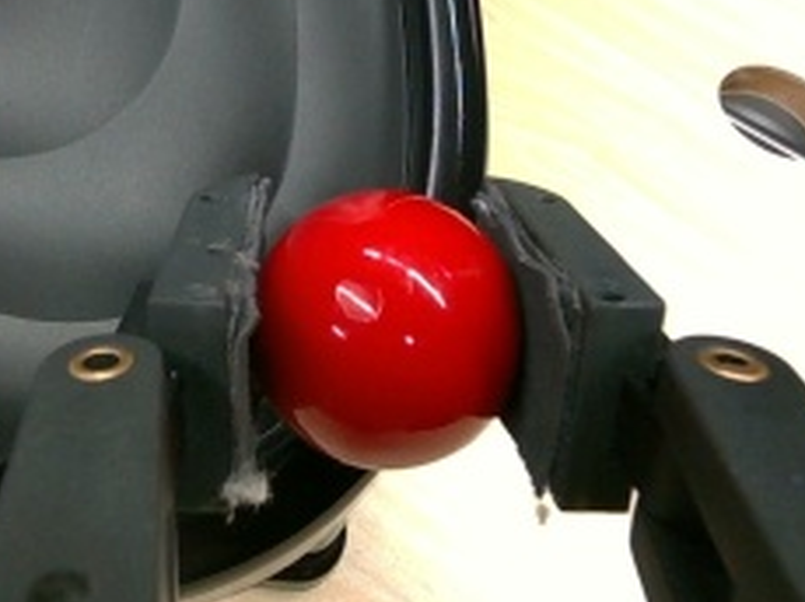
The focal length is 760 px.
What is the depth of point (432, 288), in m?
0.08
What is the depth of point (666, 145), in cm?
29.1
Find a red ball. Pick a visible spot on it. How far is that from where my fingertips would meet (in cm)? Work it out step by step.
Where the fingertips would meet: at (363, 240), depth ≈ 11.2 cm
Red ball: at (390, 323), depth ≈ 8.2 cm
Forward = object depth - fingertip depth = 8.2 - 11.2 = -3.0 cm
Right of the fingertips ≈ 0.1 cm
Down from the fingertips ≈ 0.7 cm
Straight-line distance = √(forward² + right² + down²) = √((-3.0)² + 0.1² + 0.7²) = 3.1 cm
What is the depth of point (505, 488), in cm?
21.5
